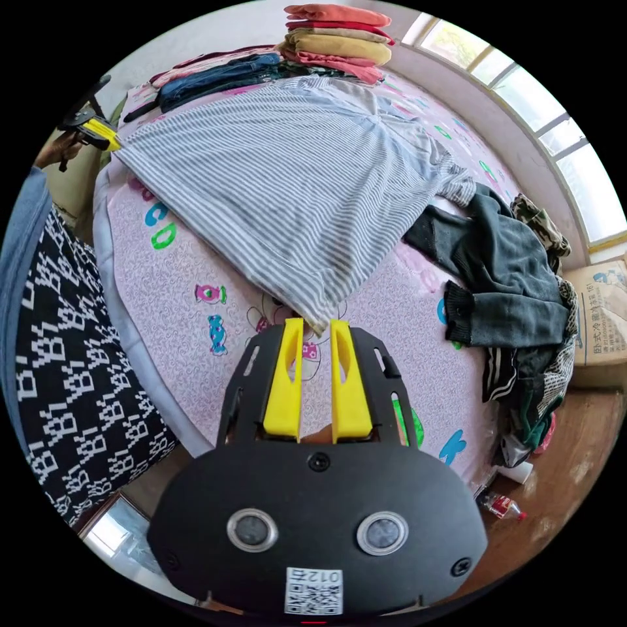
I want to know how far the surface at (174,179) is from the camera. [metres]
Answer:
About 0.195 metres.
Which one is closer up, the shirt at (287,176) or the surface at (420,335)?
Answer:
The shirt at (287,176).
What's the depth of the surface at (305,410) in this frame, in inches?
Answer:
About 8.5 inches.
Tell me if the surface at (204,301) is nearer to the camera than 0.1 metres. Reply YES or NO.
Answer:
NO.
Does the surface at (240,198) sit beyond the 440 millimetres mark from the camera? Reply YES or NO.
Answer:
NO.
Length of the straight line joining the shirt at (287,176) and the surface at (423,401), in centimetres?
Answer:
About 42.0 centimetres.
